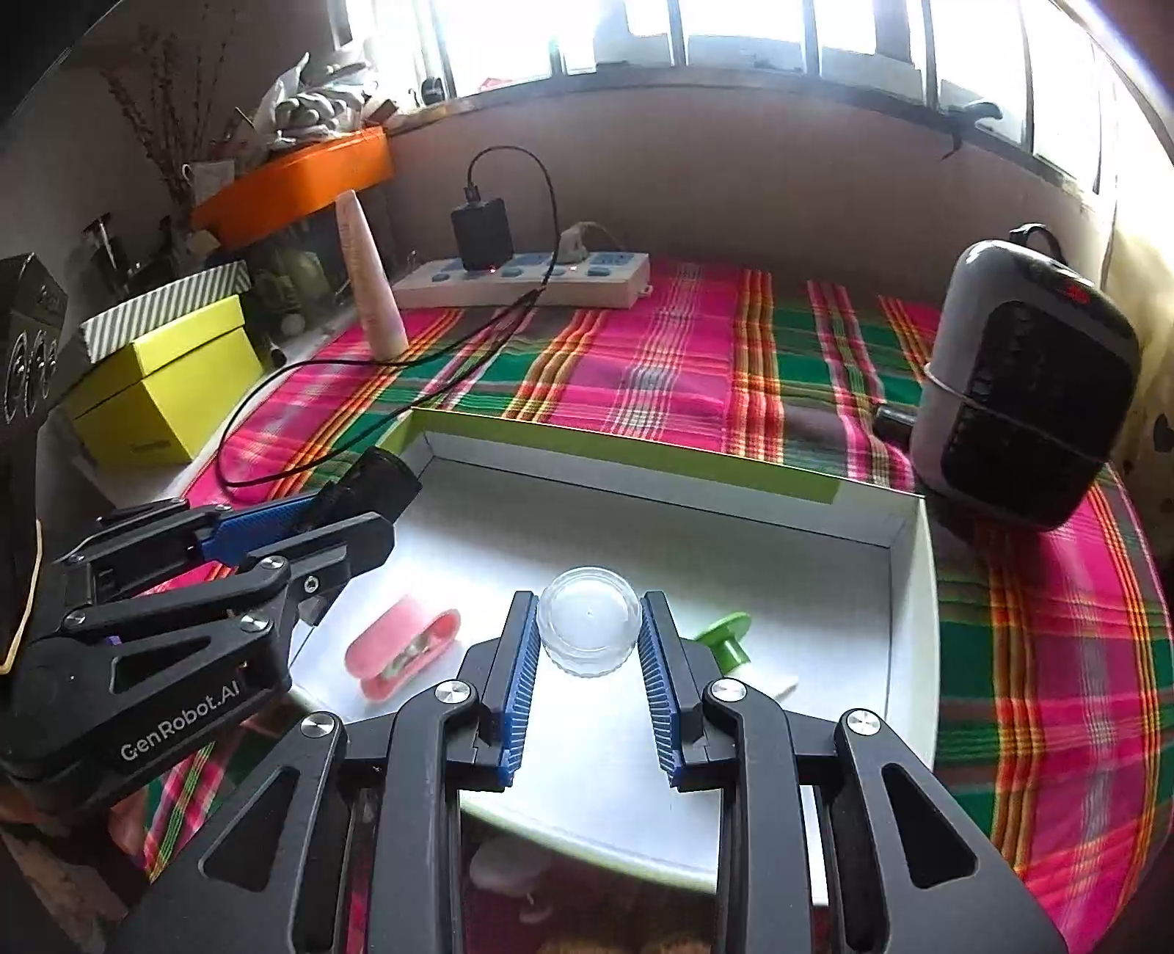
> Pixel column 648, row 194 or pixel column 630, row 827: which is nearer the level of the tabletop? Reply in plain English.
The one that's lower is pixel column 630, row 827.
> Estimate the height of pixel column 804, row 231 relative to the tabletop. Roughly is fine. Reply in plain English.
Measured up from the tabletop, pixel column 804, row 231 is at 4 centimeters.
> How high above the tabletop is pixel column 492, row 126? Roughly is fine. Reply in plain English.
Relative to the tabletop, the height of pixel column 492, row 126 is 17 centimeters.
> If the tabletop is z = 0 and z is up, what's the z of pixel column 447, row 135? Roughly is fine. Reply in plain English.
Pixel column 447, row 135 is 17 centimeters above the tabletop.
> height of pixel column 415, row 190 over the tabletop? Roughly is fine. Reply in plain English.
Relative to the tabletop, the height of pixel column 415, row 190 is 11 centimeters.
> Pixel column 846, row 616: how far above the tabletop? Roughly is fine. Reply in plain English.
Pixel column 846, row 616 is 0 centimeters above the tabletop.
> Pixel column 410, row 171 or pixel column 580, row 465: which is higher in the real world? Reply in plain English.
The one that's higher is pixel column 410, row 171.
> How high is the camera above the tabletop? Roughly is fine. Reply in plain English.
The camera is 16 centimeters above the tabletop.
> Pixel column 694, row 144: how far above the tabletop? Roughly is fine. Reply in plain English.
Relative to the tabletop, the height of pixel column 694, row 144 is 13 centimeters.
